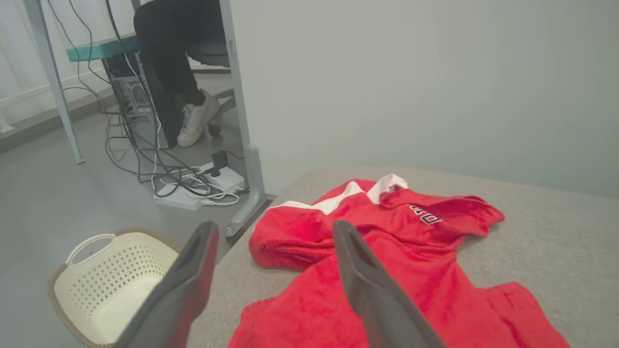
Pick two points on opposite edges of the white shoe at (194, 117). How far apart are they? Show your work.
True span ≈ 29.1 cm
Edge pixels: (178, 141), (211, 95)
Span in the image = √((211 − 178)² + (141 − 95)²) = 57 px
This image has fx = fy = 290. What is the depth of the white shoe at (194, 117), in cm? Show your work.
Distance from the camera = focal length × true span / span in the image = 290 × 29.1 / 57 = 148.1 cm
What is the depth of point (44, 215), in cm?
117.6
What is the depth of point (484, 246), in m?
0.27
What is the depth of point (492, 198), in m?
0.33
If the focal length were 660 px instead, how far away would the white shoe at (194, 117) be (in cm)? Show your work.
Distance from the camera = focal length × true span / span in the image = 660 × 29.1 / 57 = 336.9 cm
